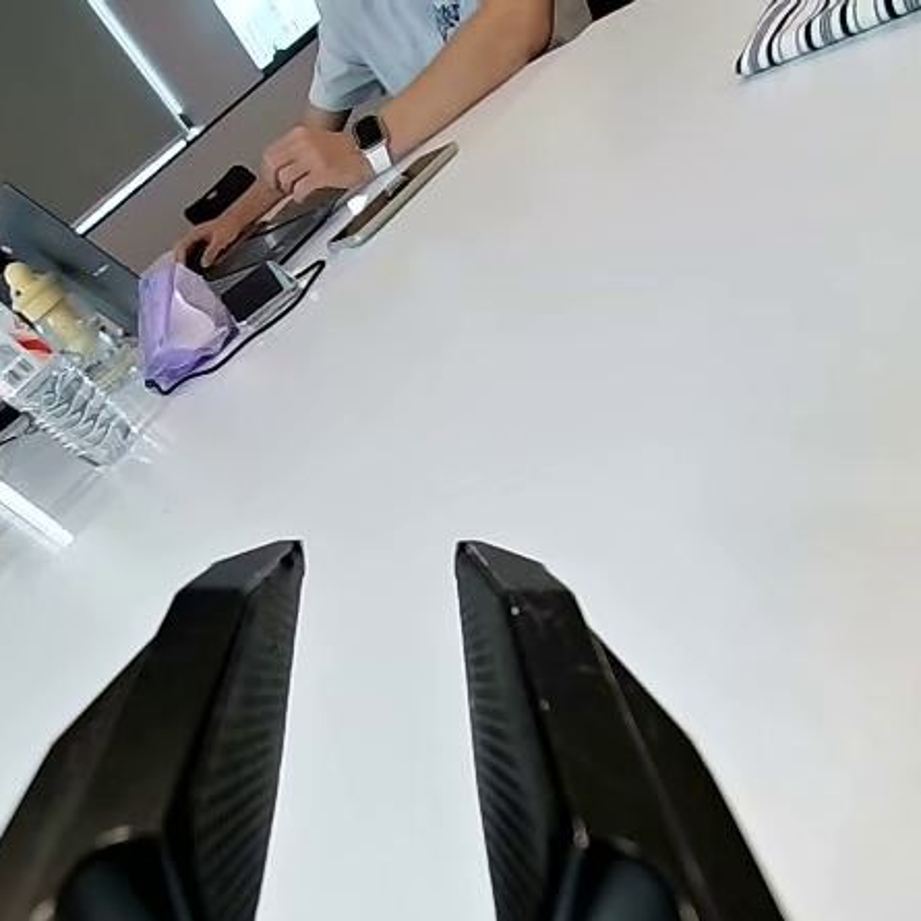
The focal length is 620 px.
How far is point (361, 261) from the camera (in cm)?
60.2
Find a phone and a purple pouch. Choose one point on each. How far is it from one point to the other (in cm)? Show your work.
Phone: at (419, 174), depth: about 67.8 cm
Purple pouch: at (189, 325), depth: about 63.3 cm
Offset across the image: about 29.3 cm
Depth offset = 67.8 - 63.3 = 4.5 cm
Total distance = sqrt(offset across the image^2 + depth offset^2) = sqrt(29.3^2 + 4.5^2) = 29.6 cm
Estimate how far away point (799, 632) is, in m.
0.15
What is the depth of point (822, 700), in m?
0.14
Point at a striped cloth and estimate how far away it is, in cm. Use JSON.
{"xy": [795, 30], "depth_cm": 36.9}
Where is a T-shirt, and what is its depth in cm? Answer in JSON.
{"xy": [377, 42], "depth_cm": 90.3}
